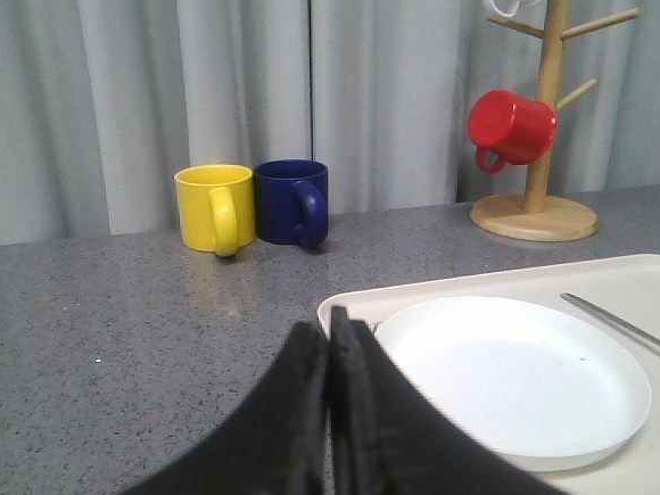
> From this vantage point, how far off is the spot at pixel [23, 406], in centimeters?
about 39.1 cm
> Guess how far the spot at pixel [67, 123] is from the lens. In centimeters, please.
about 66.2 cm
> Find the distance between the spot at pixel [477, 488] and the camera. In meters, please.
about 0.063 m
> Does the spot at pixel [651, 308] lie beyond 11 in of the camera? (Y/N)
Y
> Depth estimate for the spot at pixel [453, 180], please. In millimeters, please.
about 764 mm
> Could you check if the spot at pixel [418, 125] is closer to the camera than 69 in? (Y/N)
Y
